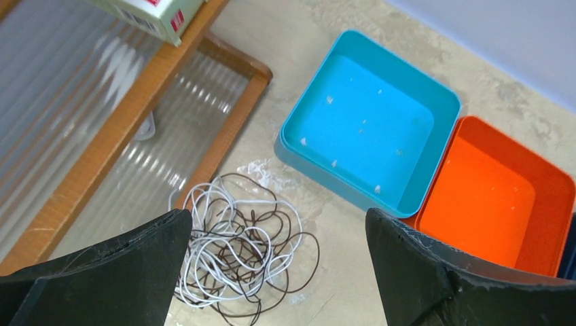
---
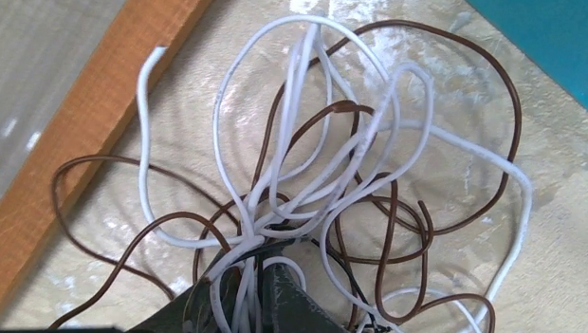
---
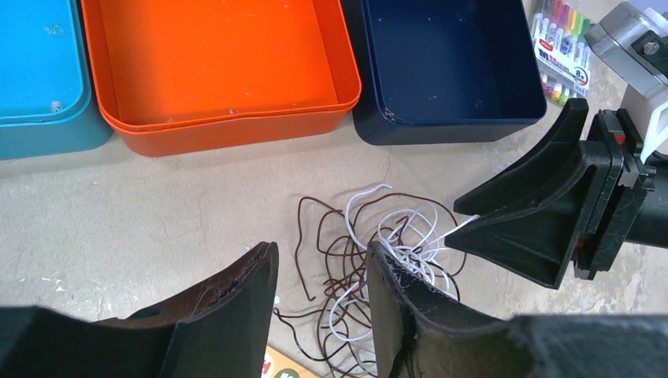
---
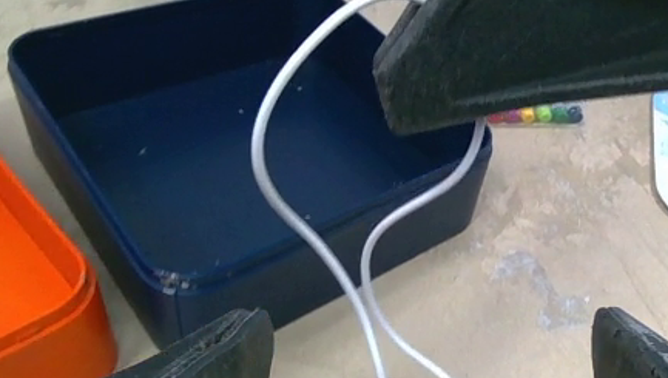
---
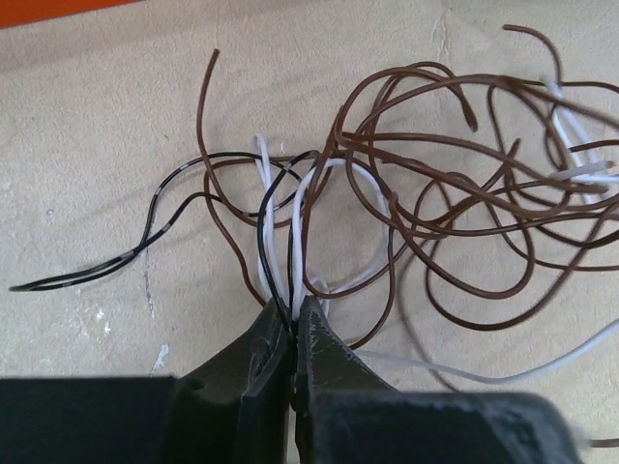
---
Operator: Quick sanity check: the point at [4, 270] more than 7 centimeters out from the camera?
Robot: Yes
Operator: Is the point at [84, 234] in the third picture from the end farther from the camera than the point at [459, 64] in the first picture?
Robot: No
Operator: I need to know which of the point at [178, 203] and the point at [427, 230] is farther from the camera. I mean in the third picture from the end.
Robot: The point at [427, 230]
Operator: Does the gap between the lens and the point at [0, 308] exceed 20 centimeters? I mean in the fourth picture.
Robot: Yes
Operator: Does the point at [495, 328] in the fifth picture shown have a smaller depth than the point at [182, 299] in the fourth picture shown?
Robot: Yes
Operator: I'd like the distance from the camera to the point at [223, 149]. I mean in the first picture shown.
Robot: 34.6 centimeters
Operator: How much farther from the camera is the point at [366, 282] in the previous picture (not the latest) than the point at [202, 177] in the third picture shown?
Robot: 5.6 centimeters
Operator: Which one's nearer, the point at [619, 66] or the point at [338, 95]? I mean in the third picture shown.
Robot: The point at [619, 66]
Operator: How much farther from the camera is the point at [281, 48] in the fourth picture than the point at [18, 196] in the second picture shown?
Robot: 32.2 centimeters
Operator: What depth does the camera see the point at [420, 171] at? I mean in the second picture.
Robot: 15.2 centimeters
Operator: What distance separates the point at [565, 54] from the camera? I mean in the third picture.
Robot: 42.3 centimeters
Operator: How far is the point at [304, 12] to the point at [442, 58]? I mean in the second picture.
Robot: 5.1 centimeters
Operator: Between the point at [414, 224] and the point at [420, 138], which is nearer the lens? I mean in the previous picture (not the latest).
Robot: The point at [414, 224]
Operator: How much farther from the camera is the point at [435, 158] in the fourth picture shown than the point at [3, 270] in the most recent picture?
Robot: 25.6 centimeters
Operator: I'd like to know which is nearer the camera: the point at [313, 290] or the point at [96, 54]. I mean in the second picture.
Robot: The point at [96, 54]
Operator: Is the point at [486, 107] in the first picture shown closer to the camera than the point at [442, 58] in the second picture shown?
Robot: No
